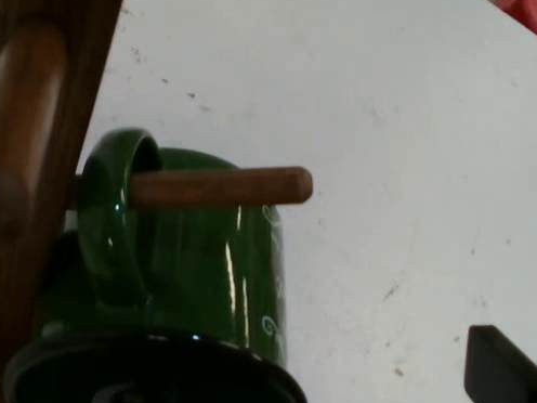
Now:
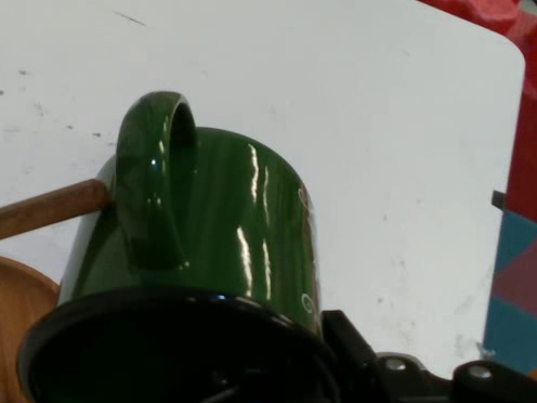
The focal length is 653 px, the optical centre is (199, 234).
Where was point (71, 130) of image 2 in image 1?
[166, 84]
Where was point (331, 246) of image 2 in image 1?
[415, 269]
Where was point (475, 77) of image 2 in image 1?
out of view
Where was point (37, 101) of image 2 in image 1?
[135, 45]
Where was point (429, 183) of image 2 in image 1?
[521, 225]
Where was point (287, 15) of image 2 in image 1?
[402, 14]
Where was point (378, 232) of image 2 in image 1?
[464, 265]
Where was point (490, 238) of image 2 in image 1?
out of view
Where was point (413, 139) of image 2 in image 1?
[511, 174]
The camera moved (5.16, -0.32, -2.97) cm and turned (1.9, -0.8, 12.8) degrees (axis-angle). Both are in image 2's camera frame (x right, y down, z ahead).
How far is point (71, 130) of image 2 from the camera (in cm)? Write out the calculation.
In image 1: (166, 84)
Lens distortion: small
Without the rotation = (166, 84) rotated by (-1.9, 0.8, -12.8) degrees = (145, 116)
Disparity in x = 145 - 71 = 74 px
Pixels from centre = 145 - 199 = -54 px
Depth = (focal length * move right - pixels from centre * move ahead) / disparity = (653 * 5.16 - (-54) * (-2.97)) / 74 = (3369.48 - 160.38) / 74 = 3209.1 / 74 = 43.4 cm
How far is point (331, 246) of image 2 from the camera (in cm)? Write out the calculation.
In image 1: (415, 269)
Lens distortion: small
Without the rotation = (415, 269) rotated by (-1.9, 0.8, -12.8) degrees = (430, 241)
Disparity in x = 430 - 331 = 99 px
Pixels from centre = 430 - 199 = 231 px
Depth = (focal length * move right - pixels from centre * move ahead) / disparity = (653 * 5.16 - 231 * (-2.97)) / 99 = (3369.48 - (-686.07)) / 99 = 4055.55 / 99 = 41.0 cm
